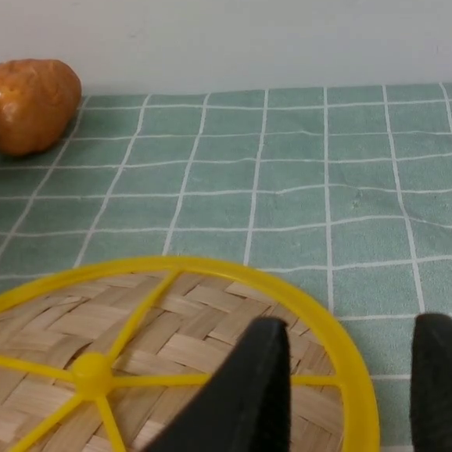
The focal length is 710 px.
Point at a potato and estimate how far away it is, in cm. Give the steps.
Location: (28, 91)
Edge pixels: (24, 59), (24, 154)
Size in the image = 154 - 59 = 95 px
Real size ~ 6.6 cm
Depth = focal length * real size / size in the image = 710 * 6.6 / 95 = 49.3 cm
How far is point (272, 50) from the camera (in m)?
0.564
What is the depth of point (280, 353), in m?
0.101
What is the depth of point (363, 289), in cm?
37.4
